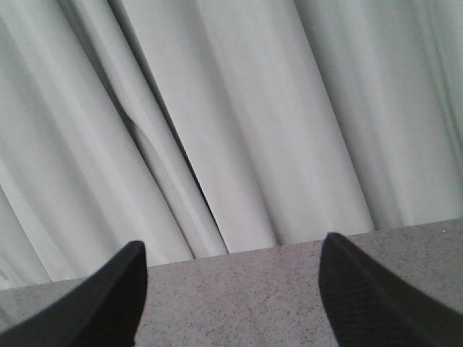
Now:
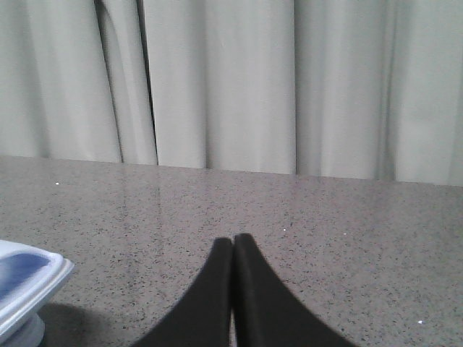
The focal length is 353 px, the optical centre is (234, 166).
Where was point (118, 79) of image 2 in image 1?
[166, 183]
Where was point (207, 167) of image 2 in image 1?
[279, 244]
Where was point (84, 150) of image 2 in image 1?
[155, 253]
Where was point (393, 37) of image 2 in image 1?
[442, 63]
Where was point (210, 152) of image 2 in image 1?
[276, 226]
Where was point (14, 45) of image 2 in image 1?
[65, 180]
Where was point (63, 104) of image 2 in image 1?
[124, 217]
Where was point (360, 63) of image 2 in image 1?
[413, 103]
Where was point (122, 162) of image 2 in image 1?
[193, 256]
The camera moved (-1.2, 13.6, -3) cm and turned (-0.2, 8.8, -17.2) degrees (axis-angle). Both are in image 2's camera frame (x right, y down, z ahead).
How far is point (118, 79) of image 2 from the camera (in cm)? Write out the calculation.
Match in image 1: (166, 183)
Lens distortion: small
Corrected for the turn = (166, 183) rotated by (0.2, -8.8, 17.2) degrees = (106, 152)
Disparity in y = 152 - 79 = 73 px
Pixels from centre = 152 - 166 = -14 px
Depth = (focal length · move down - pixels from centre · move ahead) / disparity = (353 · 13.6 - (-14) · (-3)) / 73 = (4800.8 - 42) / 73 = 4758.8 / 73 = 65.2 cm
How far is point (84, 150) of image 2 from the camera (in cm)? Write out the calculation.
Match in image 1: (155, 253)
Lens distortion: small
Corrected for the turn = (155, 253) rotated by (0.2, -8.8, 17.2) degrees = (73, 219)
Disparity in y = 219 - 150 = 69 px
Pixels from centre = 219 - 166 = 53 px
Depth = (focal length · move down - pixels from centre · move ahead) / disparity = (353 · 13.6 - 53 · (-3)) / 69 = (4800.8 - (-159)) / 69 = 4959.8 / 69 = 71.9 cm
